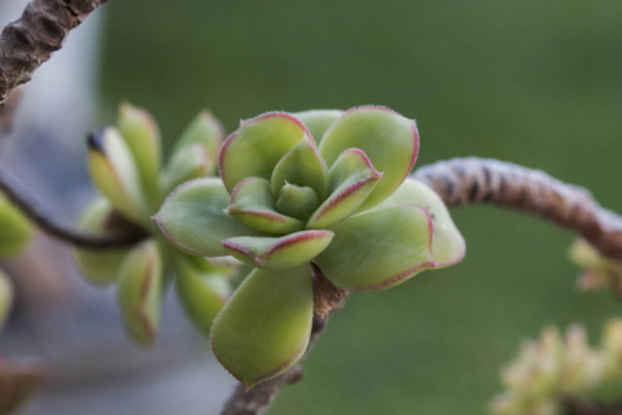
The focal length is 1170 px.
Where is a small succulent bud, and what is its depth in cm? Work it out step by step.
Position in the image: (133, 217)
Endpoints: (141, 109), (152, 342)
Apparent size = sqrt((152 - 141)^2 + (342 - 109)^2) = 233 px
Physical size ≈ 6.9 cm
Depth = focal length * physical size / apparent size = 1170 * 6.9 / 233 = 34.6 cm
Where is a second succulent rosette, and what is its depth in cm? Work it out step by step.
Position in the image: (308, 223)
Endpoints: (212, 331), (416, 143)
Apparent size = sqrt((416 - 212)^2 + (331 - 143)^2) = 277 px
Physical size ≈ 5.8 cm
Depth = focal length * physical size / apparent size = 1170 * 5.8 / 277 = 24.5 cm
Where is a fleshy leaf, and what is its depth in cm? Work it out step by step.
Position in the image: (266, 324)
Endpoints: (234, 375), (304, 264)
Apparent size = sqrt((304 - 234)^2 + (375 - 264)^2) = 131 px
Physical size ≈ 2.7 cm
Depth = focal length * physical size / apparent size = 1170 * 2.7 / 131 = 24.1 cm
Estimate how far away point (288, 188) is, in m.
0.242
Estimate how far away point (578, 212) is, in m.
0.315
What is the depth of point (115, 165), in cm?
34.0
